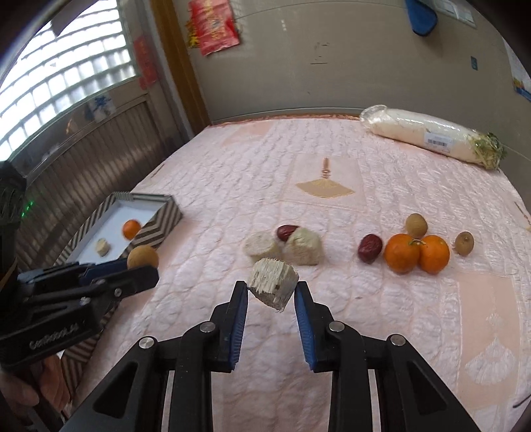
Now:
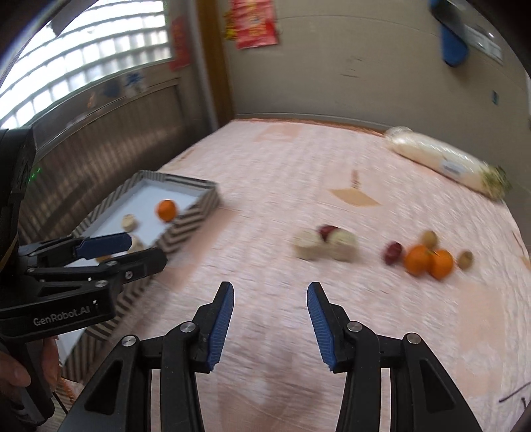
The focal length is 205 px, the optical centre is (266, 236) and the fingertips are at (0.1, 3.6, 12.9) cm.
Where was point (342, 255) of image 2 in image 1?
[304, 258]
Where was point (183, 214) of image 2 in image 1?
[139, 233]
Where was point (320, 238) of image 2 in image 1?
[277, 241]
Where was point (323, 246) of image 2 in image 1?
[281, 251]
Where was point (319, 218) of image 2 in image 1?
[281, 218]
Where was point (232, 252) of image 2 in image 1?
[187, 267]
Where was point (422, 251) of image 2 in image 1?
[404, 242]
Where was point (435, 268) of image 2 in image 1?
[424, 260]
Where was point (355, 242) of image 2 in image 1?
[320, 241]
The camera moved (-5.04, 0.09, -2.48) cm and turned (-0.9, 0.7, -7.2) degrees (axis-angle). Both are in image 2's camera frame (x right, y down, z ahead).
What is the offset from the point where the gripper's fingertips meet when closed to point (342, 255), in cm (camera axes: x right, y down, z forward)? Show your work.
In image 1: (304, 258)
Lens distortion: too large to triangulate
Depth ≈ 19.8 cm
Right of the camera ≈ 7.8 cm
Down from the camera ≈ 2.0 cm
From the fingertips = (right, down, depth) − fingertips = (7.8, 2.0, 19.8) − (0.1, 3.6, 12.9) = (7.7, -1.6, 6.9) cm
Is that point where the fingertips would close? no
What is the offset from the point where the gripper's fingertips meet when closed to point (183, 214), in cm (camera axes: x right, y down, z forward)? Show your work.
In image 1: (139, 233)
Lens distortion: too large to triangulate
Depth ≈ 22.6 cm
Right of the camera ≈ -9.8 cm
Down from the camera ≈ -2.6 cm
From the fingertips = (right, down, depth) − fingertips = (-9.8, -2.6, 22.6) − (0.1, 3.6, 12.9) = (-9.9, -6.2, 9.7) cm
Is that point where the fingertips would close? no
